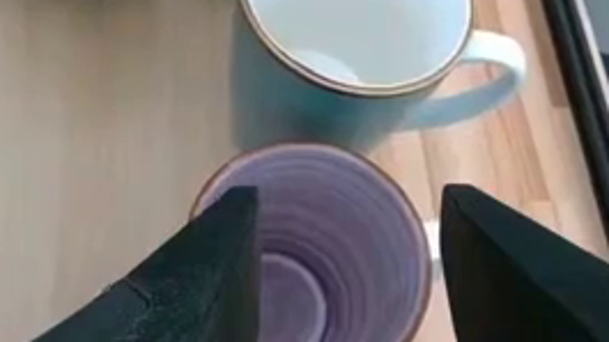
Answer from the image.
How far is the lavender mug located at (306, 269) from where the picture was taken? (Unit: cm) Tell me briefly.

Roughly 30.1cm from the viewpoint.

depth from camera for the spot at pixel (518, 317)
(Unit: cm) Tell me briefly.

Close to 8.0cm.

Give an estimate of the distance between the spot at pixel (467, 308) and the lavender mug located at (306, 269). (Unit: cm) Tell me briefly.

They're about 20.7cm apart.

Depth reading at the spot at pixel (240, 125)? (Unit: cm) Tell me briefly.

It's roughly 36.4cm from the lens.

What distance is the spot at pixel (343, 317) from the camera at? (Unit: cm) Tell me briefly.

Estimated at 28.9cm.

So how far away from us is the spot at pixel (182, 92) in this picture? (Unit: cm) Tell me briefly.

The spot at pixel (182, 92) sits about 38.0cm away.

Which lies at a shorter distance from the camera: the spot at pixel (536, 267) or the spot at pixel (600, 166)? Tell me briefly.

That's the spot at pixel (536, 267).

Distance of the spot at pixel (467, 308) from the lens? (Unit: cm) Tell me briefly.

It's 9.5cm away.

